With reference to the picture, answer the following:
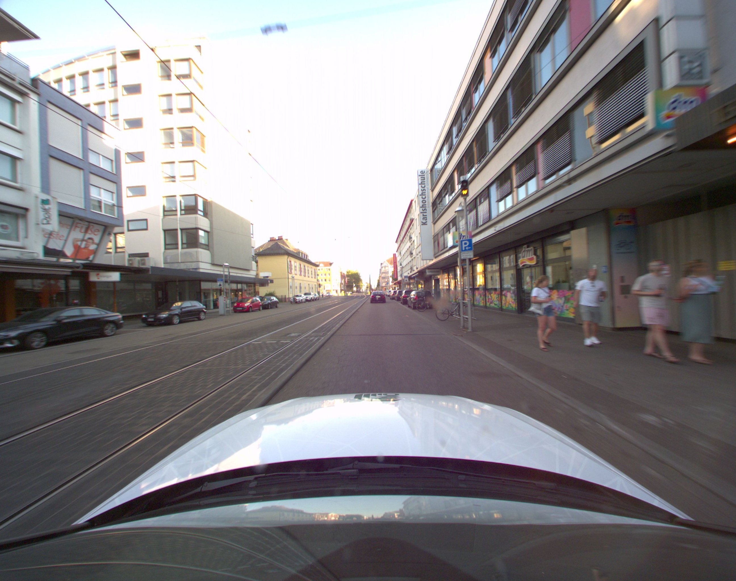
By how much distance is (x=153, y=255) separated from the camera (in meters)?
26.0

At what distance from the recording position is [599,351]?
5.84m

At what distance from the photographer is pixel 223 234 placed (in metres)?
30.0

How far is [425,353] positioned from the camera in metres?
6.70

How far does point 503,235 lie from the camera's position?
11473 mm

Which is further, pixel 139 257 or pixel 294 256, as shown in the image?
pixel 294 256

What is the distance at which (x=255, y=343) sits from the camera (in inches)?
328

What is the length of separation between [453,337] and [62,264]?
18.3 metres

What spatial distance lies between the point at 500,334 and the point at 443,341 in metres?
1.95

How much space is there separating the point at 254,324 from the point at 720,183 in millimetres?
16569

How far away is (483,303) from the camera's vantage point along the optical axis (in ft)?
56.5

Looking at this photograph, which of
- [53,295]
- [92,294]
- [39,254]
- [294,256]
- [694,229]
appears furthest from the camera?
[294,256]

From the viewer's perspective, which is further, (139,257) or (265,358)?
(139,257)

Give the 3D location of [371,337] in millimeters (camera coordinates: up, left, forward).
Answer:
(-1586, 42, 9057)

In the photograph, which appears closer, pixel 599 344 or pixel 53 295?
pixel 599 344

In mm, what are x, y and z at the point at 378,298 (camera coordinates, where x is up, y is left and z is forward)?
(-1093, -599, 32581)

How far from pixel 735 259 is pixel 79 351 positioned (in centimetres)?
1813

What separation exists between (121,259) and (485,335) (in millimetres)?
33329

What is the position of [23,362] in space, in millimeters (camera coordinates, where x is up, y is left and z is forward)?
(-2082, 10032, 7890)

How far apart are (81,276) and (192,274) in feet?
20.1

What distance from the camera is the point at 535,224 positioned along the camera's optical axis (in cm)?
946

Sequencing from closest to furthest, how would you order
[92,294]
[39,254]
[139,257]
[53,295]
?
[39,254] → [53,295] → [92,294] → [139,257]

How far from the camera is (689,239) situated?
650cm
